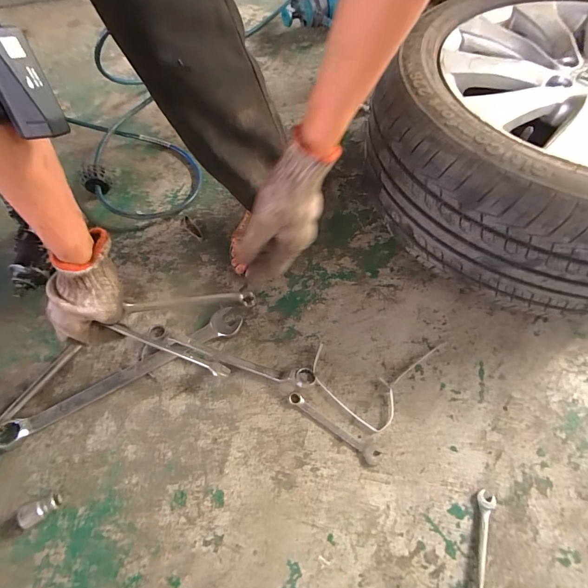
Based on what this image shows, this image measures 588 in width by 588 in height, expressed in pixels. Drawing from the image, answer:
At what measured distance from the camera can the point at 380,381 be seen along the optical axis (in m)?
0.505

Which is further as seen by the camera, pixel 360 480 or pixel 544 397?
pixel 544 397

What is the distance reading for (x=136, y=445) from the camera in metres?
0.471

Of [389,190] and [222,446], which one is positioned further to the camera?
[389,190]

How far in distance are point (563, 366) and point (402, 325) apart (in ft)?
0.811

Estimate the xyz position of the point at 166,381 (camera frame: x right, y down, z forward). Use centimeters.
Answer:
(-20.0, 13.6, 51.8)

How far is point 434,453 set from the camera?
0.459 metres

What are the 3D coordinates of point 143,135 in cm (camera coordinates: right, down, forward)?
(-36.7, -38.6, 80.7)

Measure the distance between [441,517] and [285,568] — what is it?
20.4cm

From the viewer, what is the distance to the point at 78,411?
50.1 cm

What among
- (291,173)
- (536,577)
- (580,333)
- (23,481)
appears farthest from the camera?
(580,333)

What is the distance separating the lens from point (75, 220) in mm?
349

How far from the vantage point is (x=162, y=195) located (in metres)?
0.722

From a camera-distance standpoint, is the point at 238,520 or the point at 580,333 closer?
the point at 238,520

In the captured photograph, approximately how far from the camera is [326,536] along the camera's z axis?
16.22 inches

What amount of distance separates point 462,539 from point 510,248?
0.372 m

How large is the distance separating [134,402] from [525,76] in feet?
2.594

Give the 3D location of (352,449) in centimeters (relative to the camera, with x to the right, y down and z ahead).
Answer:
(8.1, 21.8, 46.2)

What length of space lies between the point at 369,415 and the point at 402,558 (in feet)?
0.547

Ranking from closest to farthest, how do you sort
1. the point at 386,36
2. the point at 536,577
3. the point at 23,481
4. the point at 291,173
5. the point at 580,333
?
1. the point at 386,36
2. the point at 291,173
3. the point at 536,577
4. the point at 23,481
5. the point at 580,333

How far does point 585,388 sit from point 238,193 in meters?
0.605

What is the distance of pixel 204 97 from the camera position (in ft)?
1.258

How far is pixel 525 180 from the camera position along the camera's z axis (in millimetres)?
389
